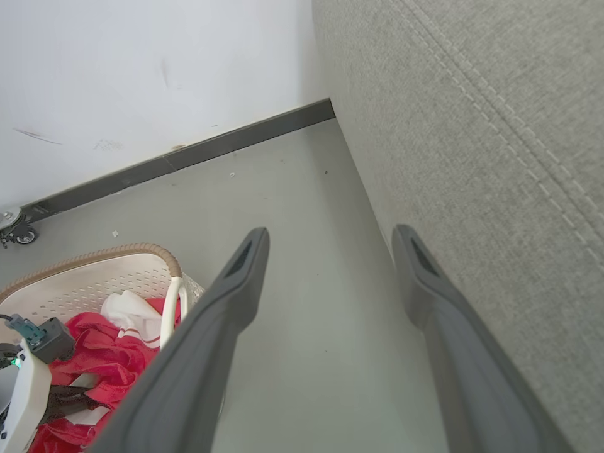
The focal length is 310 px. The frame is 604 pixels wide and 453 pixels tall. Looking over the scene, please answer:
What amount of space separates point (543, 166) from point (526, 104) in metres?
0.03

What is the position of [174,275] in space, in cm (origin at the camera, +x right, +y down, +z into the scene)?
(-12.9, 5.0, 32.2)

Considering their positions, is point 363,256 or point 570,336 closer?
point 570,336

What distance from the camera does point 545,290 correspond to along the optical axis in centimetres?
10.3

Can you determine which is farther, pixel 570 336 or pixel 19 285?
pixel 19 285

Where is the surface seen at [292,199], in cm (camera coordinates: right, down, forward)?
(-1.5, -4.6, 53.4)

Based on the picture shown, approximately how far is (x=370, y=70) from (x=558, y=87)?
11.9cm

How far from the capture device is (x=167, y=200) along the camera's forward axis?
610 millimetres

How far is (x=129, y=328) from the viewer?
0.39 meters

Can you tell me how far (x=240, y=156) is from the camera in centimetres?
61.7

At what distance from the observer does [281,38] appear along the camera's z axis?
1.500 feet

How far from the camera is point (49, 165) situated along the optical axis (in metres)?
0.57

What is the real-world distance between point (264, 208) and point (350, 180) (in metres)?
0.15

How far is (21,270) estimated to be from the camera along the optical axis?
0.62m

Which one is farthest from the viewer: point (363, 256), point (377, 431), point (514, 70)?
point (363, 256)

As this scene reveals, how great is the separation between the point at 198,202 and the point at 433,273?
1.818 ft

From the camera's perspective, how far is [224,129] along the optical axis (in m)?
0.58

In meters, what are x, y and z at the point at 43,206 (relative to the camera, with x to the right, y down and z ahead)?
(-0.537, -0.041, 0.649)

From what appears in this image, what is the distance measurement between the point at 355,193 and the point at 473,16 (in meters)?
0.38

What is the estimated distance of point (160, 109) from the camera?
523 mm

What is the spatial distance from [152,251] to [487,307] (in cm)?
32.7

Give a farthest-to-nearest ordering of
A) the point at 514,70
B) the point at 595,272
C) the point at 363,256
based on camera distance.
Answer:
1. the point at 363,256
2. the point at 514,70
3. the point at 595,272

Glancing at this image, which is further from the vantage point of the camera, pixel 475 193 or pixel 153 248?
pixel 153 248
